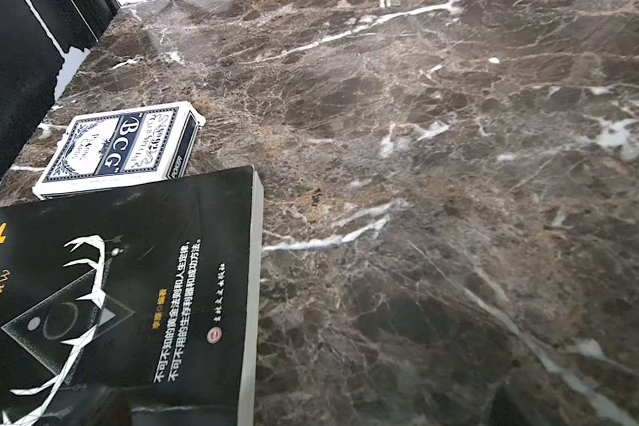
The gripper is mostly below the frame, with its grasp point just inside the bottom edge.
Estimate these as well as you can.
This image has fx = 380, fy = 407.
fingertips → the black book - 16cm.
